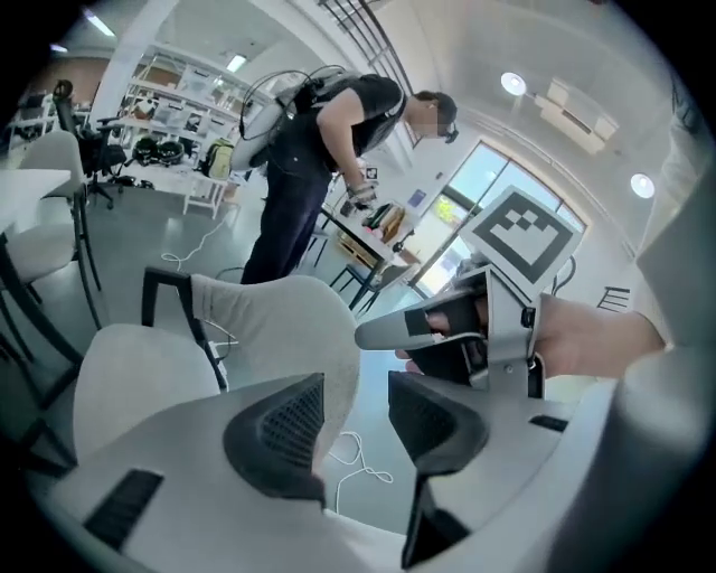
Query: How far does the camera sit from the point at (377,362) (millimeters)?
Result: 1492 mm.
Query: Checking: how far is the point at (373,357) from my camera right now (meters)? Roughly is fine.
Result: 1.50 m.
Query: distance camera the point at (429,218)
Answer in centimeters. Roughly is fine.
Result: 388 cm.
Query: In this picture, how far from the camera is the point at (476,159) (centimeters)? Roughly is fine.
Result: 316 cm.
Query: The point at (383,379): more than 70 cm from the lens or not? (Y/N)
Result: Y.
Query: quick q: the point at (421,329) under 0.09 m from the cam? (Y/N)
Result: N.
